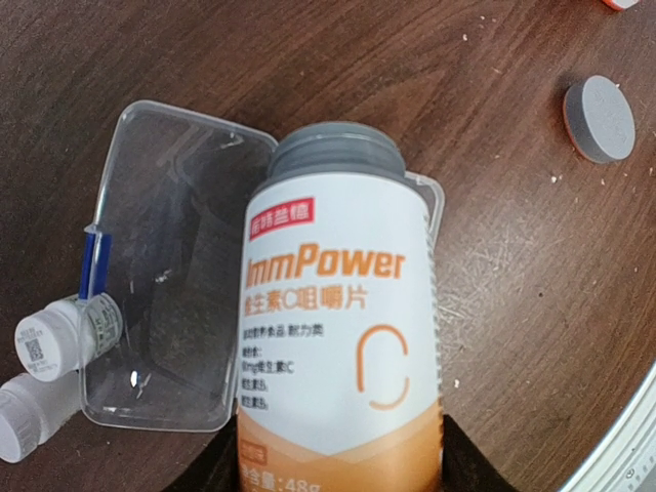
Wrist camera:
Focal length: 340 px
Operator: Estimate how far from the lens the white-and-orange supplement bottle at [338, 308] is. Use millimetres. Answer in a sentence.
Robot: From the lens, the white-and-orange supplement bottle at [338, 308] is about 66 mm away.
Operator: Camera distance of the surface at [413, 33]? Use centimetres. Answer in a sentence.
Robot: The surface at [413, 33] appears at a camera distance of 14.7 cm.
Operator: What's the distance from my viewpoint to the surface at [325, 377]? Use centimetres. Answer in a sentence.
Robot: The surface at [325, 377] has a depth from the camera of 6.1 cm.
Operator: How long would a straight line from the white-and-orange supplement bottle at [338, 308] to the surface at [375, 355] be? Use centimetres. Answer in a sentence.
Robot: Measured point to point, the white-and-orange supplement bottle at [338, 308] and the surface at [375, 355] are 1.1 cm apart.
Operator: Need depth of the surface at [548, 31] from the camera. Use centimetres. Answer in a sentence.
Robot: The range from the camera to the surface at [548, 31] is 15.6 cm.
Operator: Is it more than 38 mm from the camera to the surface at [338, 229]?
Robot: yes
